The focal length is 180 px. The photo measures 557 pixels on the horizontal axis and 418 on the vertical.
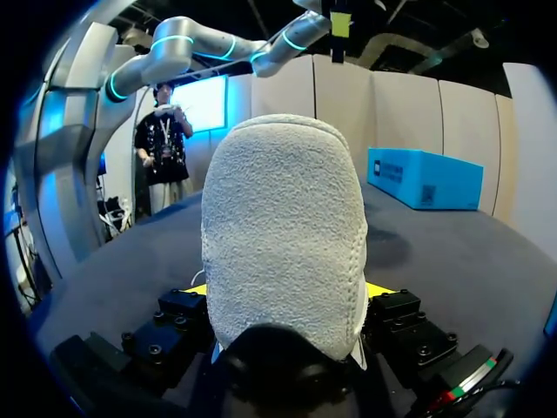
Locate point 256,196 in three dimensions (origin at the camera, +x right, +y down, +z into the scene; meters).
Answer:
(-0.012, -0.006, 0.065)

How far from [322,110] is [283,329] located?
5.717ft

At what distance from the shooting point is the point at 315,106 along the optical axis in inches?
56.47

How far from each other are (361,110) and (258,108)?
109.3cm

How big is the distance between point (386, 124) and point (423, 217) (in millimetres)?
1756

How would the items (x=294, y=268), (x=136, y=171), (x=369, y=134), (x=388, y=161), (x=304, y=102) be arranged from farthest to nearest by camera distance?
1. (x=136, y=171)
2. (x=369, y=134)
3. (x=304, y=102)
4. (x=388, y=161)
5. (x=294, y=268)

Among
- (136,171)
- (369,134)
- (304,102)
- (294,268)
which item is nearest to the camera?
(294,268)

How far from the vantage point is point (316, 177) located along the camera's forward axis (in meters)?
0.066

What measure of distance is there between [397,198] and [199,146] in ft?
6.719

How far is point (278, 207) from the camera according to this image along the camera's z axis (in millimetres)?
65

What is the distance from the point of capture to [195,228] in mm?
292

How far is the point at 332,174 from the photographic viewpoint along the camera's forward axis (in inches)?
2.66

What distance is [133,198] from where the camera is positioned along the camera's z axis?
2080mm

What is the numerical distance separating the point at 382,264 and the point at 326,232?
0.164 metres

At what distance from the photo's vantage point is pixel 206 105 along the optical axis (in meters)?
1.629

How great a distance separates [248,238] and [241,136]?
41 millimetres

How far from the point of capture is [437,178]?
0.333m

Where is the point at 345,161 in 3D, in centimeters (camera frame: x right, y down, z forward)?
(2.3, -2.2, 7.1)

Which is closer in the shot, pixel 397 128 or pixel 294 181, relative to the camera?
pixel 294 181

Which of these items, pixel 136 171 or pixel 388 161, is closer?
pixel 388 161

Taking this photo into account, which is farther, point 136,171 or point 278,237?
point 136,171

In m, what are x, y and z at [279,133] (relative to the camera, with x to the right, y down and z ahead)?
(-0.004, -0.032, 0.067)

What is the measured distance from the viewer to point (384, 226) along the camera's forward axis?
28.7cm
